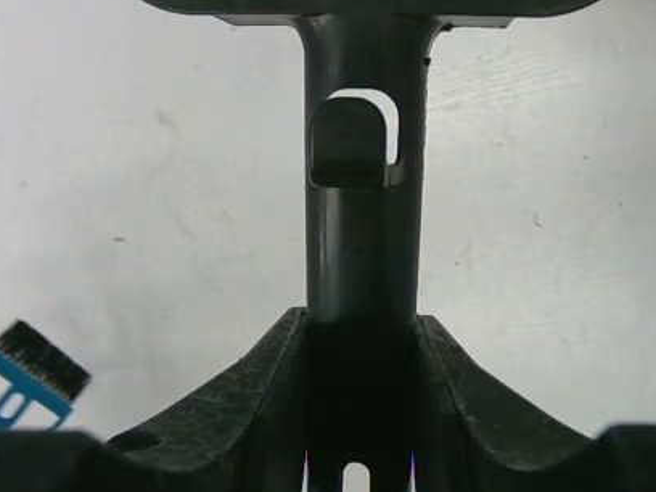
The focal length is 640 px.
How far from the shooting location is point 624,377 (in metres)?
0.421

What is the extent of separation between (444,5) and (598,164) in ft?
1.060

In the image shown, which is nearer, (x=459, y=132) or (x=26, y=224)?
(x=459, y=132)

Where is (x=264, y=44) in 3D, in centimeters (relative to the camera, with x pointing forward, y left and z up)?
(47.9, 4.7, 15.2)

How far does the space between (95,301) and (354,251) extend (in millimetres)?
565

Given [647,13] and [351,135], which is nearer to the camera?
[351,135]

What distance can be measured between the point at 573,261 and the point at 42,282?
20.33 inches

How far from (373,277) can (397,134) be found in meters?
0.028

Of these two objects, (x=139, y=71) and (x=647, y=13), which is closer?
(x=647, y=13)

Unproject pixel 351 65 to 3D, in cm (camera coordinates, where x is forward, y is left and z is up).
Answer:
(11.5, -0.4, 3.3)

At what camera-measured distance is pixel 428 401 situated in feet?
0.324

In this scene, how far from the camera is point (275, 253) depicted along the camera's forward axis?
0.524 m

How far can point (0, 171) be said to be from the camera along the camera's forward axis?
0.646 meters

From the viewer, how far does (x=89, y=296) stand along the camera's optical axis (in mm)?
637

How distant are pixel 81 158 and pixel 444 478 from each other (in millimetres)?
579

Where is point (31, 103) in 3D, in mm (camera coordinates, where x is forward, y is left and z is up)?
(605, 274, 132)

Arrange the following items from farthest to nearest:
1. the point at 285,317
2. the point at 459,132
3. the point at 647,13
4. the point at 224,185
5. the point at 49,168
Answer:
the point at 49,168 > the point at 224,185 > the point at 459,132 > the point at 647,13 > the point at 285,317

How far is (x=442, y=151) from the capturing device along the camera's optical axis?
17.29 inches

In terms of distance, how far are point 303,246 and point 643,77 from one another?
0.274m

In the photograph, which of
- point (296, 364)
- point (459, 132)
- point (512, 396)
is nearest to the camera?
point (512, 396)

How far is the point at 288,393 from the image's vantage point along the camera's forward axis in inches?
4.00

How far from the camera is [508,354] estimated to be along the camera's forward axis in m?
0.456

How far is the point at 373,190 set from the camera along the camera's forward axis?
118 mm
